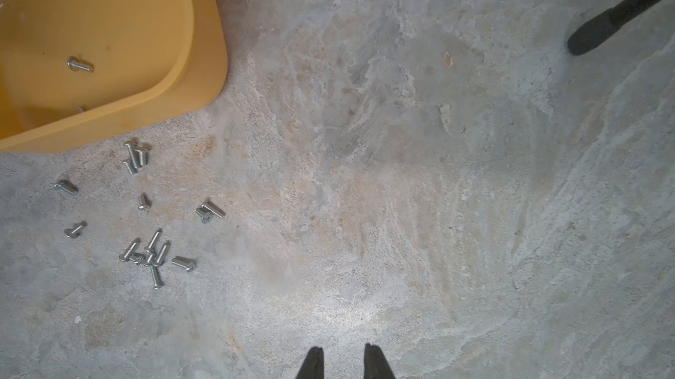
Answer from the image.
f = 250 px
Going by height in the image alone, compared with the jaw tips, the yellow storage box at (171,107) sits higher.
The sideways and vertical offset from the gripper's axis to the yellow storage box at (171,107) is 13.6 cm left and 7.1 cm up.
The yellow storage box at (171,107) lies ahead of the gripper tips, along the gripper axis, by 14.5 cm.
